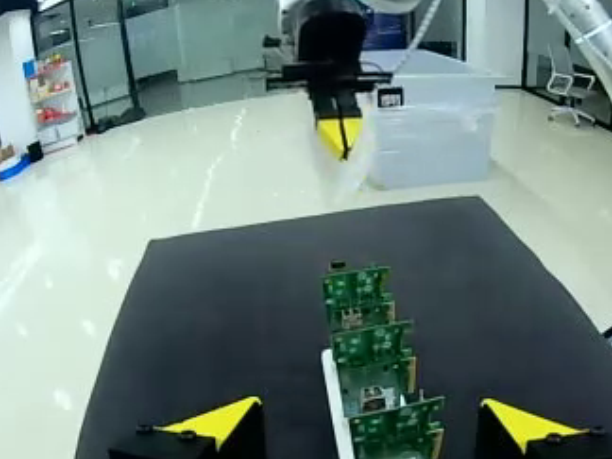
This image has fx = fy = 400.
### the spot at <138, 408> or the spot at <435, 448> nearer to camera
The spot at <435, 448>.

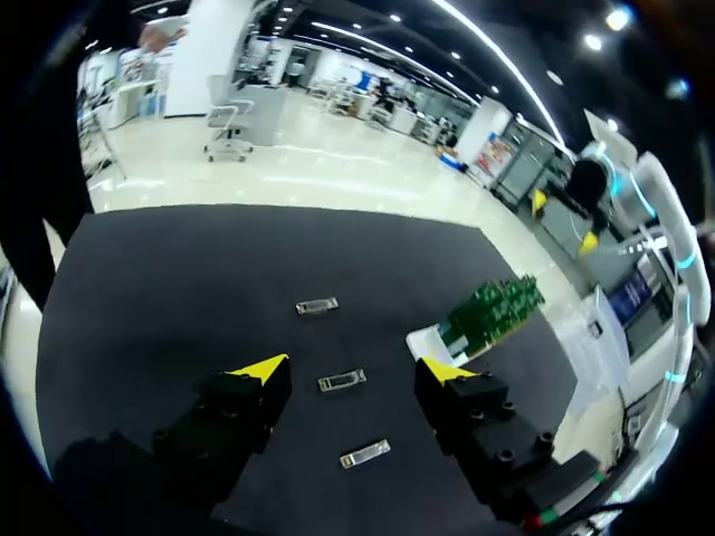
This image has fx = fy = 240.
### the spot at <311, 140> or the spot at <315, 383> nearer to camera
The spot at <315, 383>.

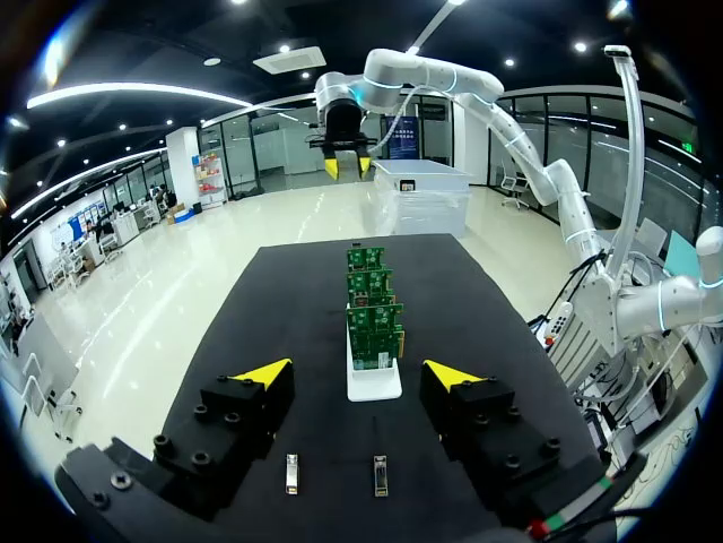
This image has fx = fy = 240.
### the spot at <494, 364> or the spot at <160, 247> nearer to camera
The spot at <494, 364>.

